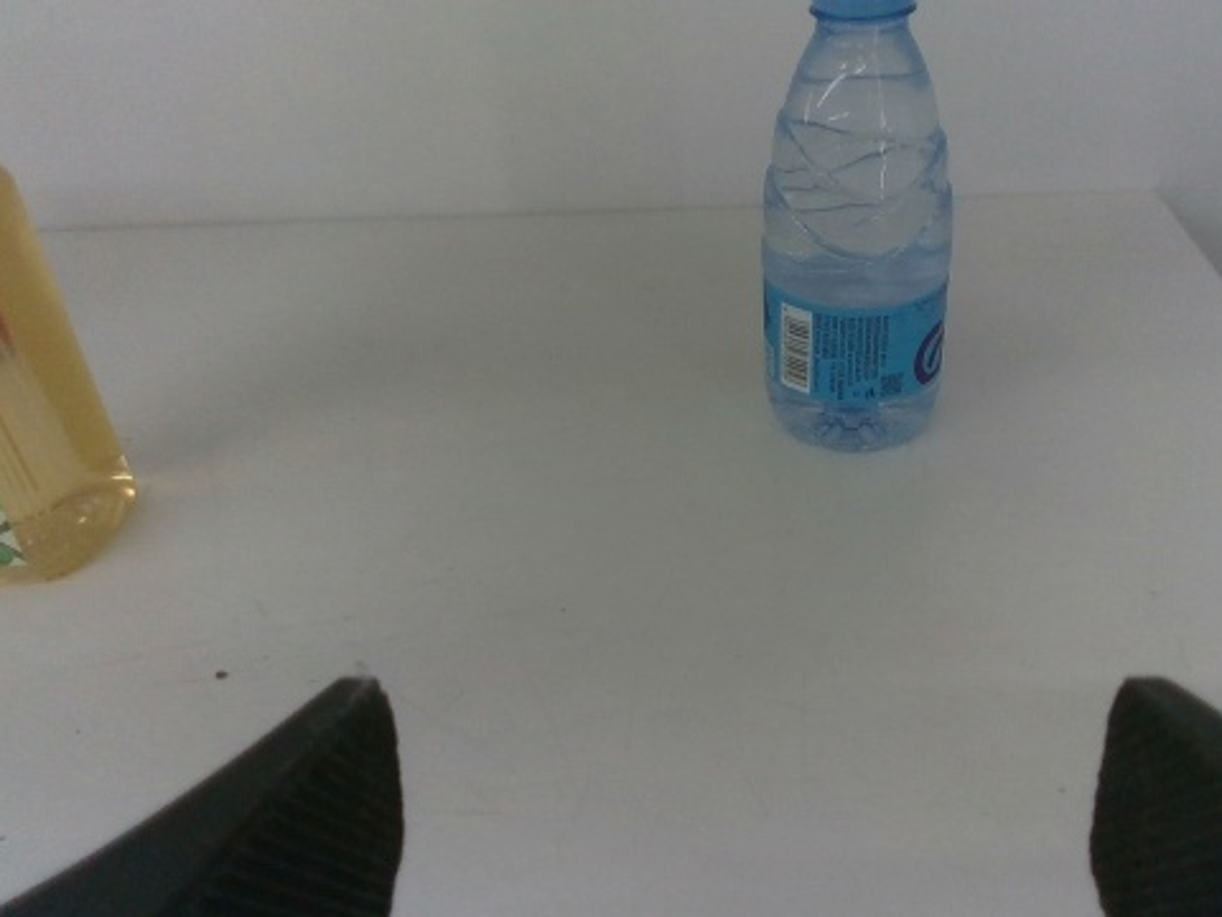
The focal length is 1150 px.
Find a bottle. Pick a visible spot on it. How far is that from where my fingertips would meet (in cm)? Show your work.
Where the fingertips would meet: at (751, 764), depth ≈ 11.9 cm
Bottle: at (859, 194), depth ≈ 36.5 cm
Ahead = object depth - fingertip depth = 36.5 - 11.9 = 24.6 cm
Right of the fingertips ≈ 4.8 cm
Down from the fingertips ≈ -11.5 cm
Straight-line distance = √(ahead² + right² + down²) = √(24.6² + 4.8² + (-11.5)²) = 27.6 cm
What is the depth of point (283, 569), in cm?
38.8
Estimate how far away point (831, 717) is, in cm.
32.5
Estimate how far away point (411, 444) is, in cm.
44.5
